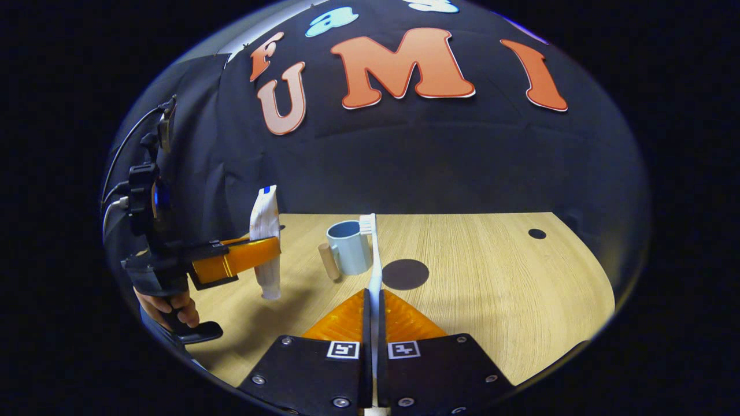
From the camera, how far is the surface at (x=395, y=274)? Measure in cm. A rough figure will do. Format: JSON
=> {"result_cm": 31}
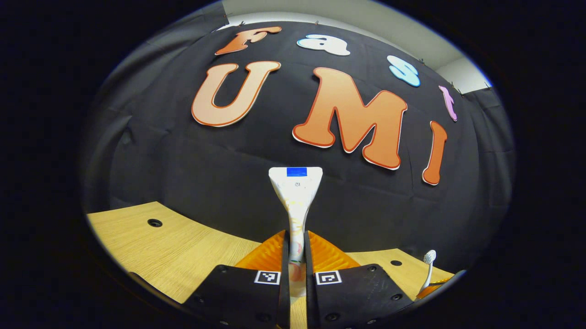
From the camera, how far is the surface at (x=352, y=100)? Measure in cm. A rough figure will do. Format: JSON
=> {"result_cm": 41}
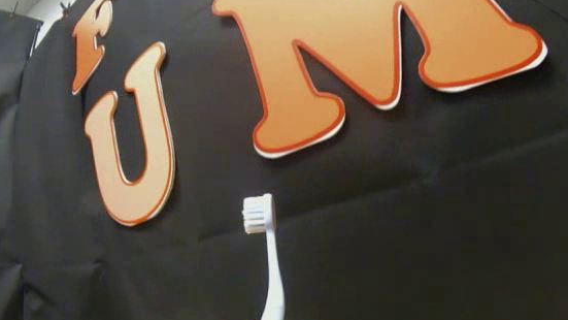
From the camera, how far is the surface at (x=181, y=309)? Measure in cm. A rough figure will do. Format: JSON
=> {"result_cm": 45}
